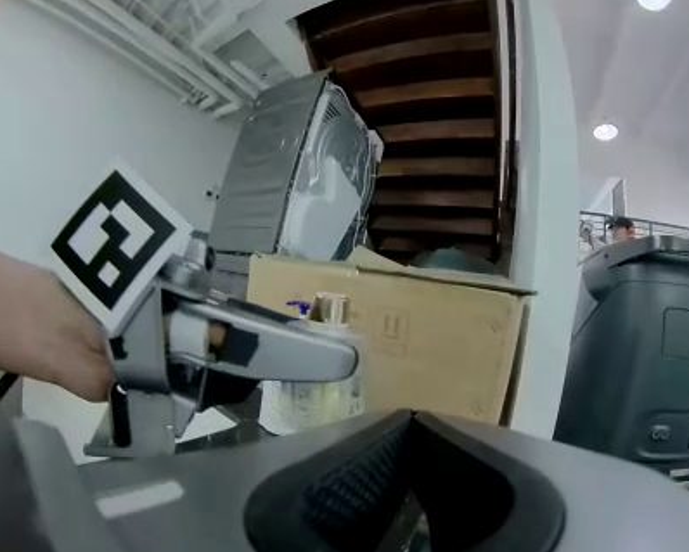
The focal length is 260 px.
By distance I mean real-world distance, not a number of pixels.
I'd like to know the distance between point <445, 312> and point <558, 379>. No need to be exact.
Straight line: 0.3 metres.
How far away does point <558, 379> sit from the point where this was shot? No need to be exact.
Depth: 0.4 metres.
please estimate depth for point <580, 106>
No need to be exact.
It's roughly 3.2 metres from the lens.
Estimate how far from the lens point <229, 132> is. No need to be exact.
I'd say 2.6 metres.
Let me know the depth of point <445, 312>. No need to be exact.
Close to 0.3 metres.
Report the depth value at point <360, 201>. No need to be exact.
It's about 1.3 metres away.
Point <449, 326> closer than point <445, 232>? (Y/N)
Y
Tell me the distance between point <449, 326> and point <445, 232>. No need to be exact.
Approximately 2.0 metres.
